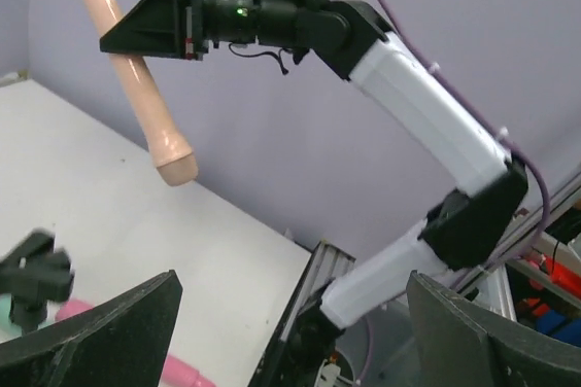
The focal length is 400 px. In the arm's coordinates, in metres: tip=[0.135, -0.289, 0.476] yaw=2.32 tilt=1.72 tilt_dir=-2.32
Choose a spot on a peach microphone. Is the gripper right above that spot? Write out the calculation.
Peach microphone: at (147, 94)
Spot straight below the gripper: below the image
Error right in the image: about -0.122 m
Error up in the image: about 0.317 m
Image right, in the arm's axes = (cos(yaw), sin(yaw)) = (cos(2.32), sin(2.32)) = (-0.681, 0.732)
Image up, in the arm's axes = (-sin(yaw), cos(yaw)) = (-0.732, -0.681)
Move = error right * image right + error up * image up = -0.122 * (-0.681, 0.732) + 0.317 * (-0.732, -0.681) = (-0.149, -0.305) m
Goal = tip + move = (0.135, -0.289) + (-0.149, -0.305) = (-0.014, -0.594) m
Length of the move = sqrt((-0.149)^2 + (-0.305)^2) = 0.339 m
Lined up (within 0.02 m)? 0.339 >= 0.02, so no
